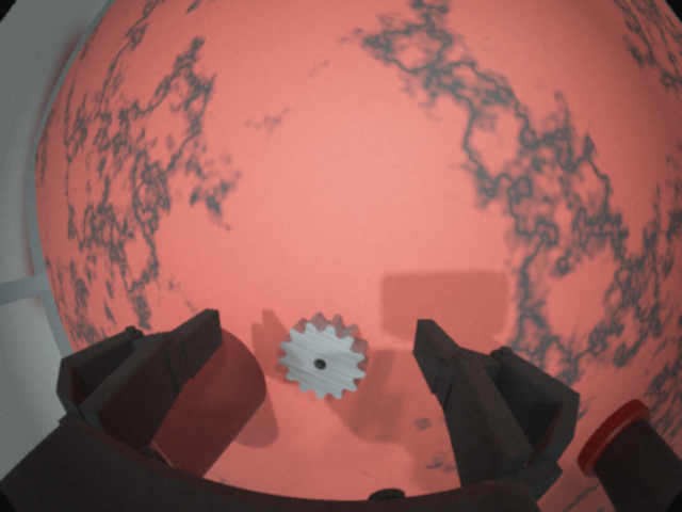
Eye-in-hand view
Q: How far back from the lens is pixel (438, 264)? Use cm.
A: around 12.6 cm
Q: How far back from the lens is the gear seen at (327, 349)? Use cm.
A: around 12.7 cm
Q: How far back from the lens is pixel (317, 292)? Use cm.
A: around 14.2 cm
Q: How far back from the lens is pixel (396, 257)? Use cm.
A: around 13.0 cm
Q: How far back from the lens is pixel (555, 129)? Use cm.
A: around 9.9 cm
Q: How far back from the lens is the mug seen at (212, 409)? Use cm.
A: around 10.6 cm
